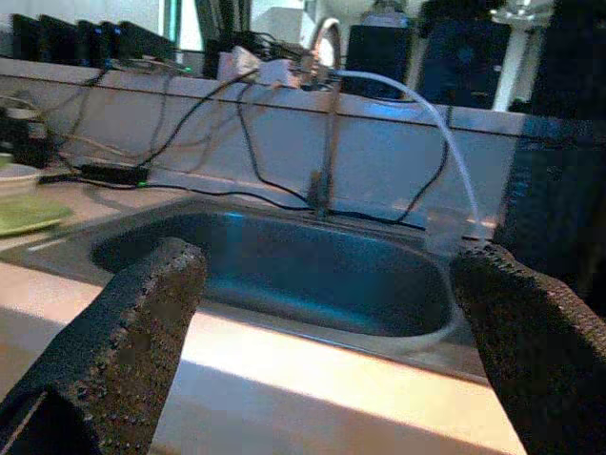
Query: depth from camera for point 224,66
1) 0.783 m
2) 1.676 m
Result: 1
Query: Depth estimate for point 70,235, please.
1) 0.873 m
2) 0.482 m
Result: 2
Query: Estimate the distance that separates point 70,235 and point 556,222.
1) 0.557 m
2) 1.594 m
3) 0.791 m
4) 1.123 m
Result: 1
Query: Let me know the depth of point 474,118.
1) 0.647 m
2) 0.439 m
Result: 1
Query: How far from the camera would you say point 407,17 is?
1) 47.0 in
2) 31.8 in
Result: 2
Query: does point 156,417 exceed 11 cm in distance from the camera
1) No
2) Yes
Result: 1
